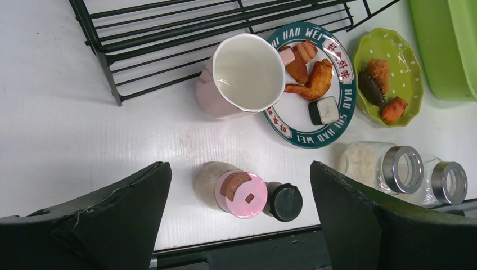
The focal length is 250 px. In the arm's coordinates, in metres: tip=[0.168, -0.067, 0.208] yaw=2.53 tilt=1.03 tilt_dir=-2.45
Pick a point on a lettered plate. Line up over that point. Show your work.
Lettered plate: pixel (287, 115)
Spot straight below the gripper: (183, 163)
Offset right in the image ≈ 0.161 m
Offset up in the image ≈ 0.075 m
Image right, in the arm's axes = (cos(yaw), sin(yaw)) = (cos(2.53), sin(2.53)) = (-0.819, 0.574)
Image up, in the arm's axes = (-sin(yaw), cos(yaw)) = (-0.574, -0.819)
Move = offset right * image right + offset up * image up = 0.161 * (-0.819, 0.574) + 0.075 * (-0.574, -0.819) = (-0.175, 0.031) m
New position = tip + move = (0.168, -0.067) + (-0.175, 0.031) = (-0.007, -0.036) m
Length of the move = sqrt((-0.175)^2 + 0.031^2) = 0.178 m
Lined up to begin with (within 0.02 m)? 0.178 >= 0.02, so no
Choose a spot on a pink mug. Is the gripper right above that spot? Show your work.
Pink mug: pixel (241, 82)
Spot straight below the gripper: (183, 163)
Offset right in the image ≈ 0.067 m
Offset up in the image ≈ 0.105 m
Image right, in the arm's axes = (cos(yaw), sin(yaw)) = (cos(2.53), sin(2.53)) = (-0.819, 0.574)
Image up, in the arm's axes = (-sin(yaw), cos(yaw)) = (-0.574, -0.819)
Move = offset right * image right + offset up * image up = 0.067 * (-0.819, 0.574) + 0.105 * (-0.574, -0.819) = (-0.115, -0.048) m
New position = tip + move = (0.168, -0.067) + (-0.115, -0.048) = (0.053, -0.115) m
Length of the move = sqrt((-0.115)^2 + (-0.048)^2) = 0.125 m
Lined up (within 0.02 m)? 0.125 >= 0.02, so no
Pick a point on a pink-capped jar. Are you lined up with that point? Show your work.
Pink-capped jar: pixel (229, 188)
Spot straight below the gripper: (183, 163)
Offset right in the image ≈ 0.028 m
Offset up in the image ≈ -0.024 m
Image right, in the arm's axes = (cos(yaw), sin(yaw)) = (cos(2.53), sin(2.53)) = (-0.819, 0.574)
Image up, in the arm's axes = (-sin(yaw), cos(yaw)) = (-0.574, -0.819)
Move = offset right * image right + offset up * image up = 0.028 * (-0.819, 0.574) + (-0.024) * (-0.574, -0.819) = (-0.009, 0.036) m
New position = tip + move = (0.168, -0.067) + (-0.009, 0.036) = (0.159, -0.031) m
Length of the move = sqrt((-0.009)^2 + 0.036^2) = 0.037 m
Lined up (within 0.02 m)? 0.037 >= 0.02, so no
